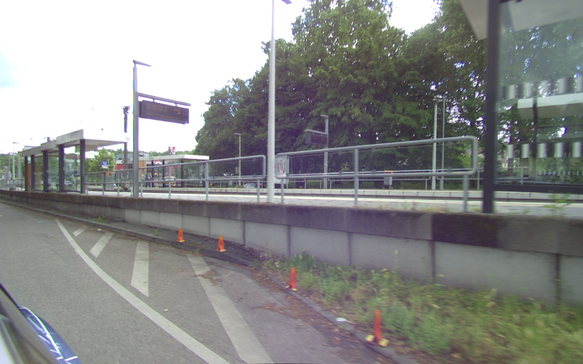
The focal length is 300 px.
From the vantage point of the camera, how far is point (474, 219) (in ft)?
11.2

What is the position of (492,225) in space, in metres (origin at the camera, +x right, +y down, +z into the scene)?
(2.25, 0.47, 3.31)

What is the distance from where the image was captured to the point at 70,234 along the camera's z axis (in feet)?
30.5

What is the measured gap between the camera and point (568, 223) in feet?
9.53

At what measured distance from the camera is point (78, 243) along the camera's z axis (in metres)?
7.79

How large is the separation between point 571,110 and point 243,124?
27.6 m

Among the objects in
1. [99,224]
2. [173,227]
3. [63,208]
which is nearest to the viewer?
[173,227]

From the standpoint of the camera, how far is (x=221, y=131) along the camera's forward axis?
137ft

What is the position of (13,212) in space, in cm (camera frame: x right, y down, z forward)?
(-1587, 180, 1757)

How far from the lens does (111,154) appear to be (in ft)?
243

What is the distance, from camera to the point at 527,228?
10.3 feet

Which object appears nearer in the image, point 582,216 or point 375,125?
point 582,216

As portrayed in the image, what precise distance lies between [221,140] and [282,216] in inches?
1406

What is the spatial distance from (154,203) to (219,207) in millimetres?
2953

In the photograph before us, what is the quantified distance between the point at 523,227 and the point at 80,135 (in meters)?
14.8

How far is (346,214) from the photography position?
4491 mm

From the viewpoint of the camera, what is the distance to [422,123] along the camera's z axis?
21.8 m

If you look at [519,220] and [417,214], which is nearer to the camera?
[519,220]

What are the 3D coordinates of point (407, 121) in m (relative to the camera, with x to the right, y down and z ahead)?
(9.15, -4.40, 23.03)

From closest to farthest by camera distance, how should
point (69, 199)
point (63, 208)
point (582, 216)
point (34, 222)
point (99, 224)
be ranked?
point (582, 216)
point (99, 224)
point (34, 222)
point (69, 199)
point (63, 208)

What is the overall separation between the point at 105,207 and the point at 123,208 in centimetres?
157

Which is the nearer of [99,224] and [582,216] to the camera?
[582,216]

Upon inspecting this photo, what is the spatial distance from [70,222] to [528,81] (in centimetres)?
1442
